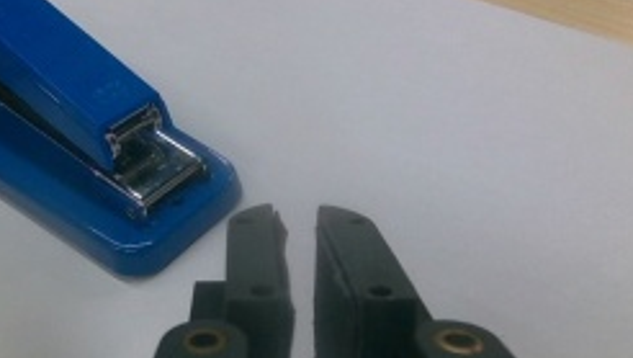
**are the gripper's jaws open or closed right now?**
they're slightly open, with a narrow gap between them.

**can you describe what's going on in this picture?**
a blue stapler sits on a white surface at the left, partly cut off by the edge of the photo. the dark jaws of a gripper point in from the bottom, with nothing held between them. a bit of light wood shows in the top right corner.

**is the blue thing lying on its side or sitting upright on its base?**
it's sitting upright on its base.

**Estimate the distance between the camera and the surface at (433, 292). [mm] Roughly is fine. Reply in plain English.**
It's roughly 154 mm from the lens.

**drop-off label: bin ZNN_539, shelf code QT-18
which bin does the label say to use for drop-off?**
bin ZNN_539

